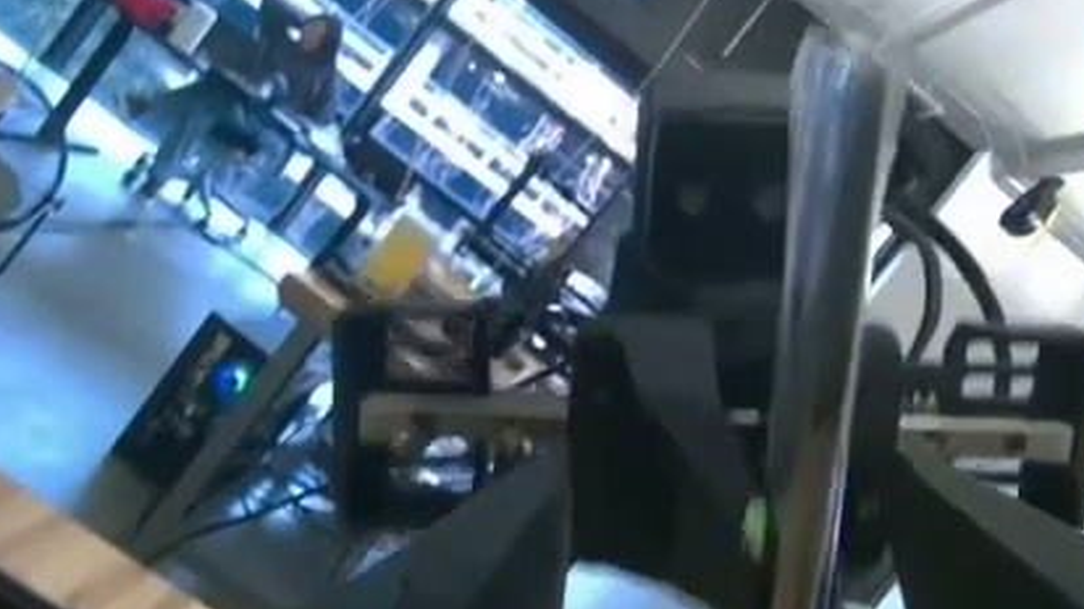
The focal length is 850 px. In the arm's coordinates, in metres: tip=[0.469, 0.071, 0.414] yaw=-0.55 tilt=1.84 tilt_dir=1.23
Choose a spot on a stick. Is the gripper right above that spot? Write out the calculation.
Stick: pixel (814, 358)
Going straight down, the gripper lands at: (745, 487)
Offset right in the image: about -0.005 m (measured parallel to the ground, though from here the point appears right of the landing spot)
Offset up in the image: about -0.008 m (measured parallel to the ground, though from here the point appears above the landing spot)
Image right, in the arm's axes = (cos(yaw), sin(yaw)) = (cos(-0.55), sin(-0.55)) = (0.853, -0.523)
Image up, in the arm's axes = (-sin(yaw), cos(yaw)) = (0.523, 0.853)
Move = offset right * image right + offset up * image up = -0.005 * (0.853, -0.523) + (-0.008) * (0.523, 0.853) = (-0.008, -0.004) m
New position = tip + move = (0.469, 0.071) + (-0.008, -0.004) = (0.461, 0.067) m
Length of the move = sqrt((-0.008)^2 + (-0.004)^2) = 0.009 m
Lined up (within 0.02 m)? 0.009 < 0.02, so yes
